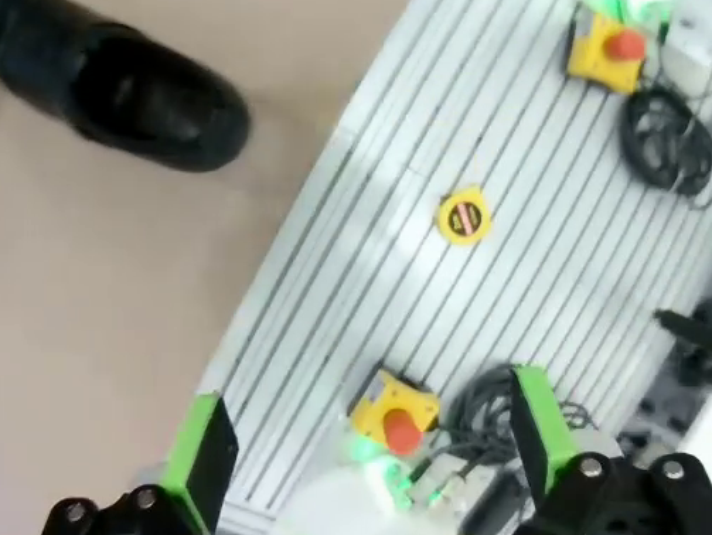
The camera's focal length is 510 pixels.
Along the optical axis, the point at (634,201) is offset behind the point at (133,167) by 9.1 in.
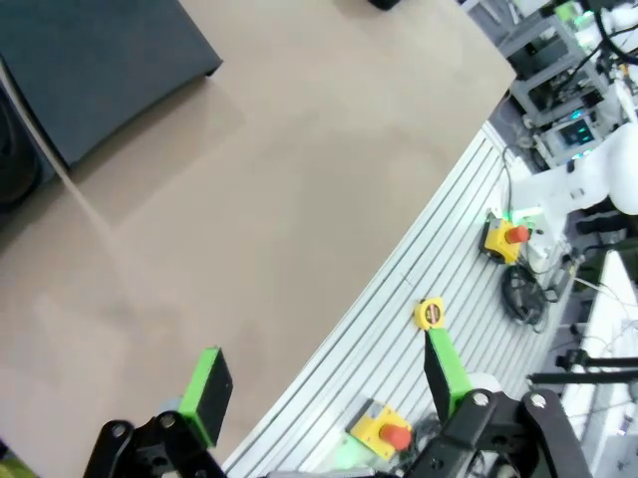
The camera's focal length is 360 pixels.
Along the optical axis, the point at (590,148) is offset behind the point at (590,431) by 52.9 in.
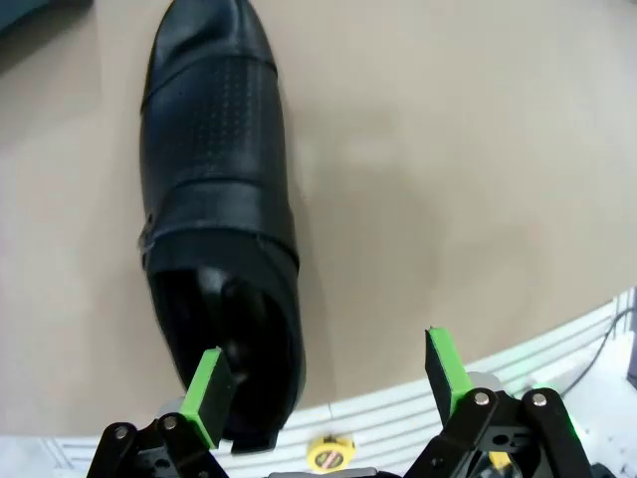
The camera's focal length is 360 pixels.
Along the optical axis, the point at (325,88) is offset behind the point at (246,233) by 2.7 in.
